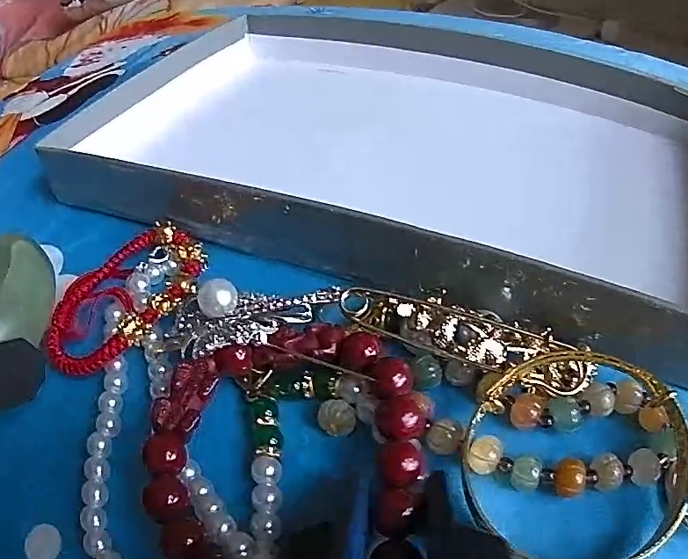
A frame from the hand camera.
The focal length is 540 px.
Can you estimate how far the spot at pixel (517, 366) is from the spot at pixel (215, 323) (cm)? 8.6
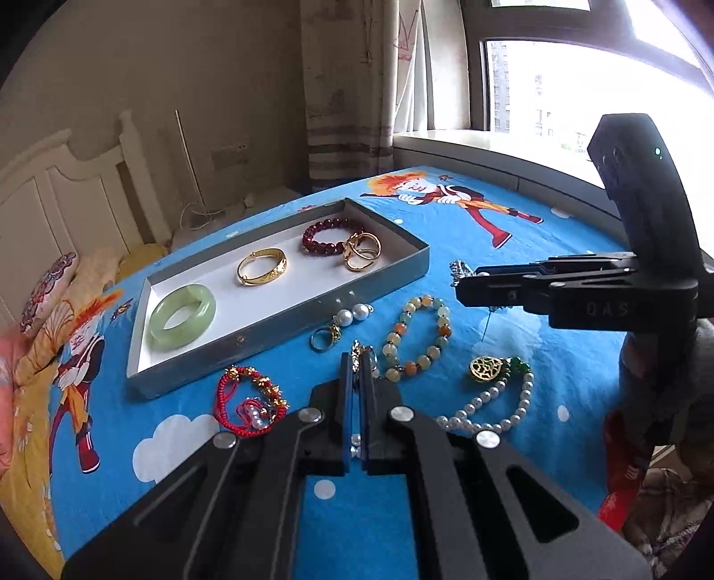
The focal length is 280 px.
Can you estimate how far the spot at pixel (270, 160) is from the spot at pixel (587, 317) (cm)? 119.4
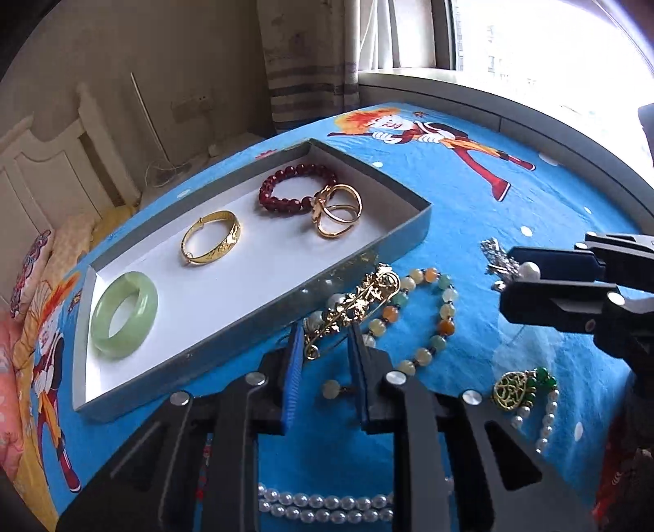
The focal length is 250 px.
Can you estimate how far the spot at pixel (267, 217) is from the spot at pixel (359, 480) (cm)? 20.6
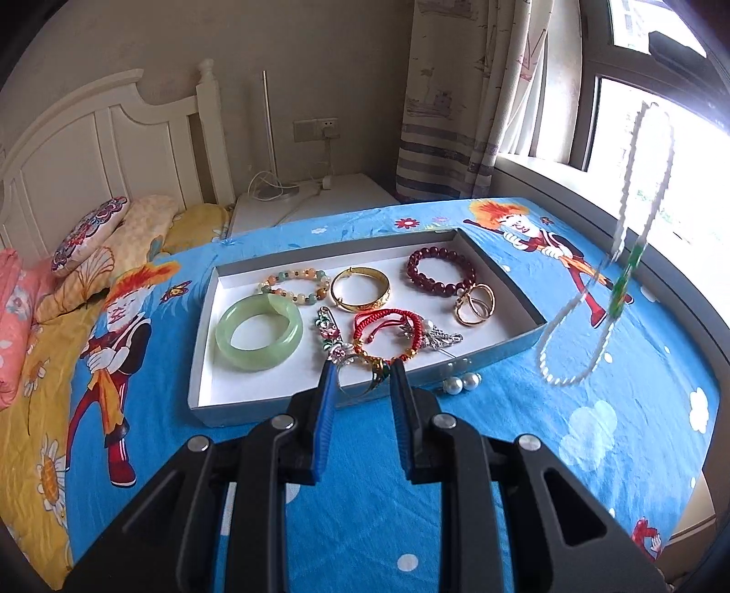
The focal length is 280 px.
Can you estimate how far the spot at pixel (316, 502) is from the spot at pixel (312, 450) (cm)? 10.8
